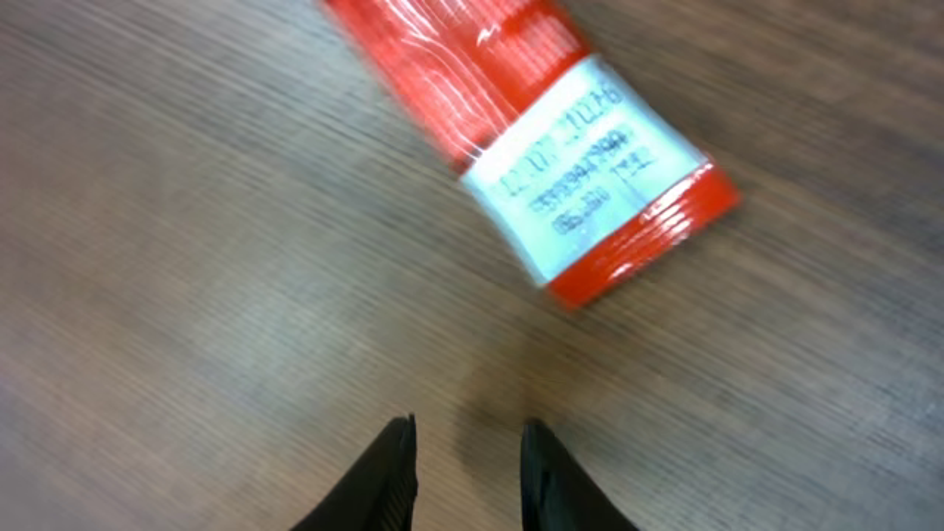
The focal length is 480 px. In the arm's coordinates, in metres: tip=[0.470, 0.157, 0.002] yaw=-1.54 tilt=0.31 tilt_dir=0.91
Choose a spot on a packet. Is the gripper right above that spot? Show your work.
Packet: pixel (487, 74)
Where the gripper would land: (477, 414)
Gap right in the picture: about 0.003 m
Gap up in the picture: about 0.068 m
Picture right, in the arm's axes = (cos(yaw), sin(yaw)) = (cos(-1.54), sin(-1.54)) = (0.031, -1.000)
Picture up, in the arm's axes = (-sin(yaw), cos(yaw)) = (1.000, 0.031)
Move = gap right * picture right + gap up * picture up = 0.003 * (0.031, -1.000) + 0.068 * (1.000, 0.031) = (0.068, -0.001) m
New position = tip + move = (0.470, 0.157) + (0.068, -0.001) = (0.538, 0.156) m
Length of the move = sqrt(0.068^2 + (-0.001)^2) = 0.068 m
Lined up (within 0.02 m)? 0.068 >= 0.02, so no
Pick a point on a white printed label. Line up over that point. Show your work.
White printed label: pixel (578, 176)
Where the gripper would land: (477, 414)
Gap right in the picture: about 0.019 m
Gap up in the picture: about 0.051 m
Picture right, in the arm's axes = (cos(yaw), sin(yaw)) = (cos(-1.54), sin(-1.54)) = (0.031, -1.000)
Picture up, in the arm's axes = (-sin(yaw), cos(yaw)) = (1.000, 0.031)
Move = gap right * picture right + gap up * picture up = 0.019 * (0.031, -1.000) + 0.051 * (1.000, 0.031) = (0.052, -0.017) m
New position = tip + move = (0.470, 0.157) + (0.052, -0.017) = (0.522, 0.140) m
Length of the move = sqrt(0.052^2 + (-0.017)^2) = 0.055 m
Lined up before the move (within 0.02 m)? 0.055 >= 0.02, so no
